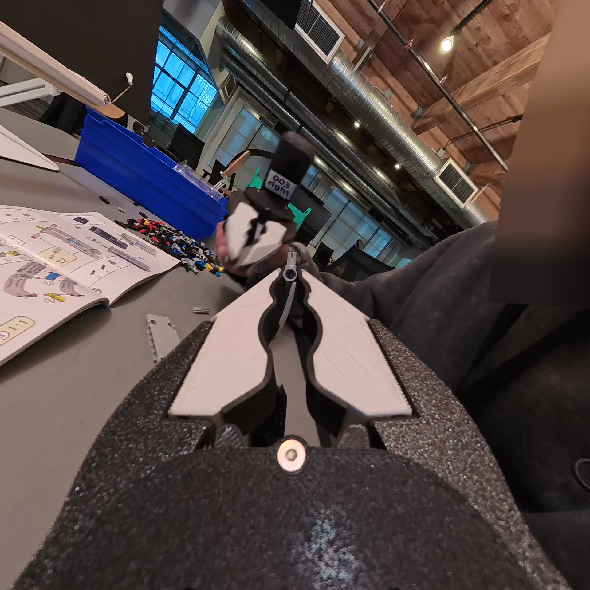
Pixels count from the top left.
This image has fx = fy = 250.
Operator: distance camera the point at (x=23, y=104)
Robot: 275.6 cm
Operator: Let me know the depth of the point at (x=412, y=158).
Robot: 356.0 cm
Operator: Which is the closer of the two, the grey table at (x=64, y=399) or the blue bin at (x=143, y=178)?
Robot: The grey table
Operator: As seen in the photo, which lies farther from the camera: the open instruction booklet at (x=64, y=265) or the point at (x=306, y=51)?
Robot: The point at (x=306, y=51)
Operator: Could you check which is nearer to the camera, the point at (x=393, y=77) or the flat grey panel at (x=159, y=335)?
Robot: The flat grey panel at (x=159, y=335)
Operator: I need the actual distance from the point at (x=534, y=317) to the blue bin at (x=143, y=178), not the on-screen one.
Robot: 65.0 cm
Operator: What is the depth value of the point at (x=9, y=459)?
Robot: 10.9 cm
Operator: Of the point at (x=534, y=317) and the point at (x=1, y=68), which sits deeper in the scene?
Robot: The point at (x=1, y=68)
